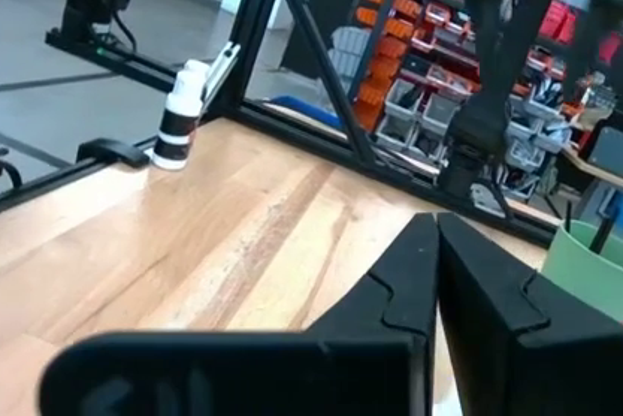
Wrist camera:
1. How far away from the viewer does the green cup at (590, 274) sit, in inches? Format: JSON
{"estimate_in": 14.7}
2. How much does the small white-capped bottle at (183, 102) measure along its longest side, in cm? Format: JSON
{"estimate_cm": 10.4}
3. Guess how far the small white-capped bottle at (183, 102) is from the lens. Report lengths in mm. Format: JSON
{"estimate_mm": 478}
